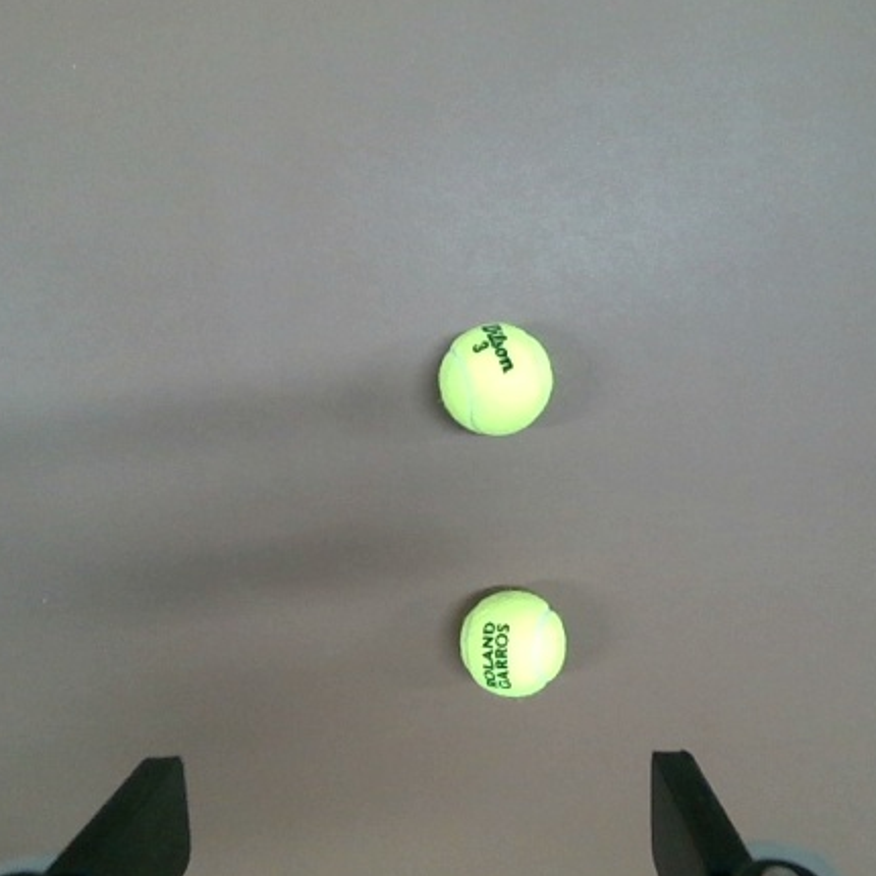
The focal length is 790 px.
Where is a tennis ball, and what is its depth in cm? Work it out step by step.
Location: (496, 373)
Opposite edges: (439, 379), (551, 379)
Span in pixels = 551 − 439 = 112 px
Physical span ≈ 6.6 cm
Distance from the camera = focal length × physical span ÷ span in pixels = 790 × 6.6 ÷ 112 = 46.6 cm
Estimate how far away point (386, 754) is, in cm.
57.0
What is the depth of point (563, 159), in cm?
48.4
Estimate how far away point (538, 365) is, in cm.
46.2
